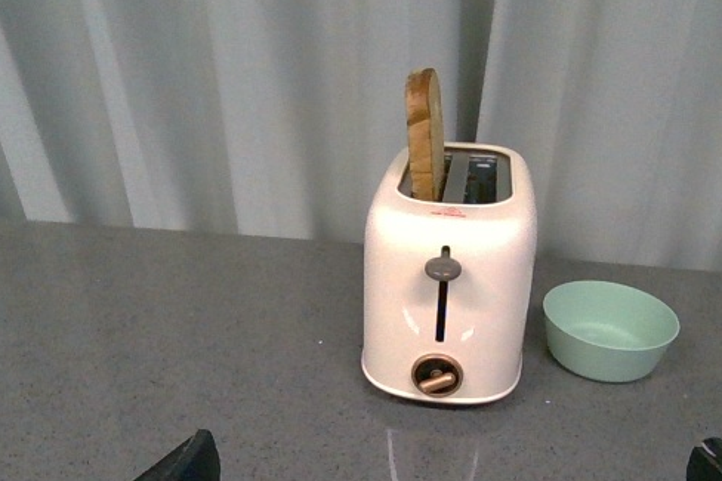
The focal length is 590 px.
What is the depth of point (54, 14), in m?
0.676
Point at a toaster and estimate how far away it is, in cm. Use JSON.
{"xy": [449, 287], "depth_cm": 41.1}
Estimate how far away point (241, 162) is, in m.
0.732
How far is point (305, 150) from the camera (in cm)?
72.0
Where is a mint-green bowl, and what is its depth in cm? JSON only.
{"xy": [610, 330], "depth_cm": 58.9}
